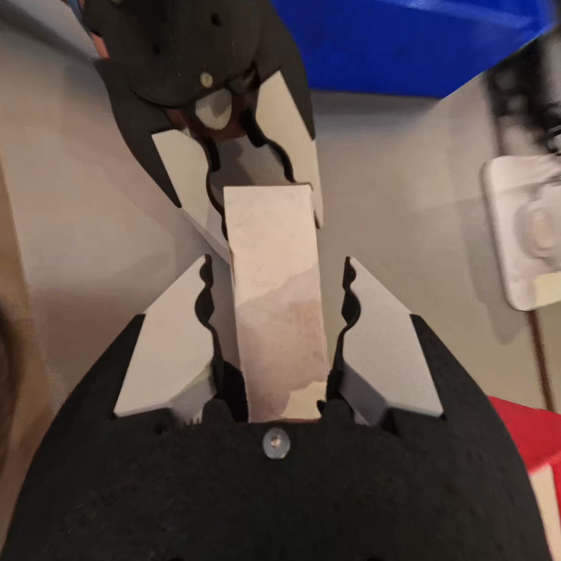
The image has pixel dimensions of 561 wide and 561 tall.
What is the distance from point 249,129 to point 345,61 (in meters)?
0.17

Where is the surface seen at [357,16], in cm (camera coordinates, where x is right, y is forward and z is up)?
(6.2, 18.9, 21.2)

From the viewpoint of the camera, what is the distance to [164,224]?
0.22 m

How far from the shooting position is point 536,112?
1.152 feet

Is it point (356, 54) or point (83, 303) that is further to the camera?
point (356, 54)

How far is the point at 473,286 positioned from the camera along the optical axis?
0.32m

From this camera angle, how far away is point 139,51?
0.11m

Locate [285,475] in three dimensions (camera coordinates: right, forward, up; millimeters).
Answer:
(1, 45, -37)

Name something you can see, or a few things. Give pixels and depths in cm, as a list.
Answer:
- box (273, 288): 13.6 cm

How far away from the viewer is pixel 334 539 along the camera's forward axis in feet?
0.12

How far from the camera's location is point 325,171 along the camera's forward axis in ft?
0.89

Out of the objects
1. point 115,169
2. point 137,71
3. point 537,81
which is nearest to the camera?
point 137,71

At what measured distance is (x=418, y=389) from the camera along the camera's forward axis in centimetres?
6.3

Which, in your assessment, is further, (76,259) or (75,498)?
(76,259)

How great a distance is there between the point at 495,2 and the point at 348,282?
39.2 centimetres

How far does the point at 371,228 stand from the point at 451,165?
6.41 inches

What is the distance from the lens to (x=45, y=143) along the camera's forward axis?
0.654 ft
